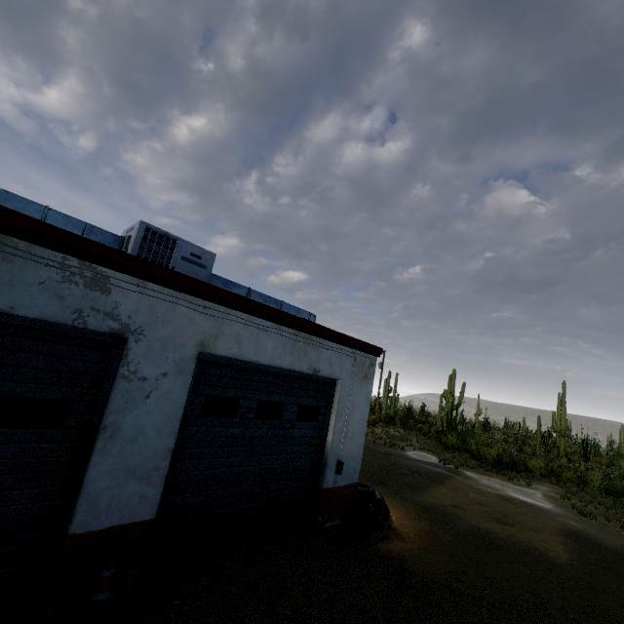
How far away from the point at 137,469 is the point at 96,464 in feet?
1.73

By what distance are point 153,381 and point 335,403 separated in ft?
13.6

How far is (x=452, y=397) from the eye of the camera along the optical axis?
33219 millimetres

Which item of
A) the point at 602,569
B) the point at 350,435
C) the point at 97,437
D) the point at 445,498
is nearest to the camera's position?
the point at 97,437

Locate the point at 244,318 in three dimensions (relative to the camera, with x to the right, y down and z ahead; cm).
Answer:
(-118, 11, 543)

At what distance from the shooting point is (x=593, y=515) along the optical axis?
44.7 feet

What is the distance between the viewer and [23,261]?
11.2ft

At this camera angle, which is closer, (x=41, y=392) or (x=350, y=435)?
(x=41, y=392)

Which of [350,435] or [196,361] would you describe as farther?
[350,435]

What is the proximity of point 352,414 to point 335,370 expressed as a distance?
4.38ft

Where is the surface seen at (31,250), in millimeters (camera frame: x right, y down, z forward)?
(-3113, -688, 3465)

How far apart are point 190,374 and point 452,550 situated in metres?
7.54

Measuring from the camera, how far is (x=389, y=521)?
25.7ft

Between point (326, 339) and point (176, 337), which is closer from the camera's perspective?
point (176, 337)

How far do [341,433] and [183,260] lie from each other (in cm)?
512

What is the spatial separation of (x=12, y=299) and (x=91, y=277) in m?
0.76

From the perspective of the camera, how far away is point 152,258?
5.25 meters

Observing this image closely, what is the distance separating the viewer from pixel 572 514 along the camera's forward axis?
13.9 m

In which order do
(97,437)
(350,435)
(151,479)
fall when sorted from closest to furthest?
(97,437)
(151,479)
(350,435)

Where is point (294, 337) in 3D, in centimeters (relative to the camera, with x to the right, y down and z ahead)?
(-34, 52, 628)

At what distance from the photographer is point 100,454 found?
3.92 meters

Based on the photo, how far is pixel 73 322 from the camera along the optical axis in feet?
12.2

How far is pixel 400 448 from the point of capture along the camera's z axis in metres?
22.6
